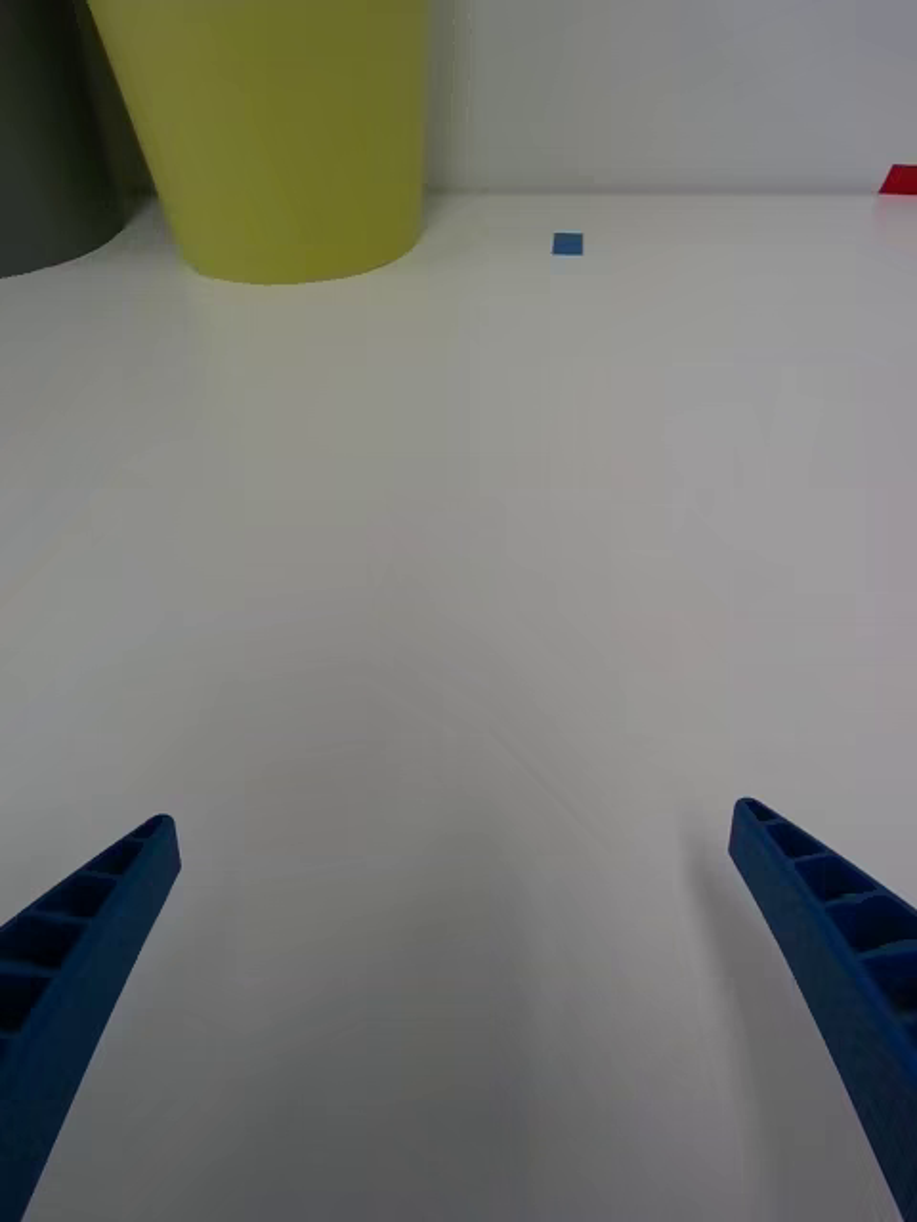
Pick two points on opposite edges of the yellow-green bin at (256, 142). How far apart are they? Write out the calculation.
Real span ≈ 15.8 cm
Edges: (140, 142), (423, 142)
Span in the image = 423 − 140 = 283 px
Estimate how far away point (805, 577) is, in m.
0.248
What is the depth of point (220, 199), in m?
0.405
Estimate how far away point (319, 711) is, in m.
0.213
